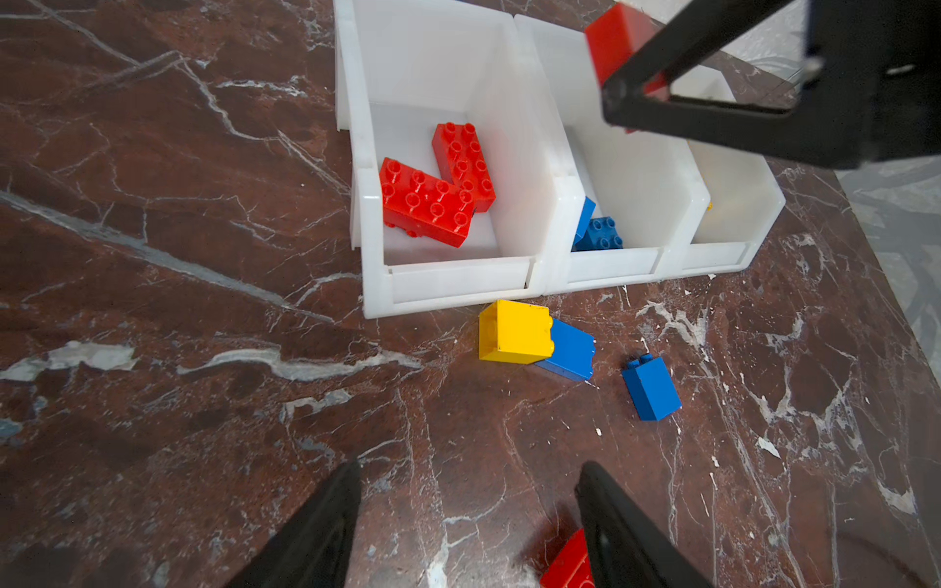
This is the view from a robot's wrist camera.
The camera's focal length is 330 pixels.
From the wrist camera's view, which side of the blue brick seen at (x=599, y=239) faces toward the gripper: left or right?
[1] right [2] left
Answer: 2
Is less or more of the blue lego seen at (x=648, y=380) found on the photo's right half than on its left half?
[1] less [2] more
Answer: 2
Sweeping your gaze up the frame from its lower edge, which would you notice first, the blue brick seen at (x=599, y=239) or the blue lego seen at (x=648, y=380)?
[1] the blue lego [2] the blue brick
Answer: 1
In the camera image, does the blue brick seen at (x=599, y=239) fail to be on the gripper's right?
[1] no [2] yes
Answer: 1
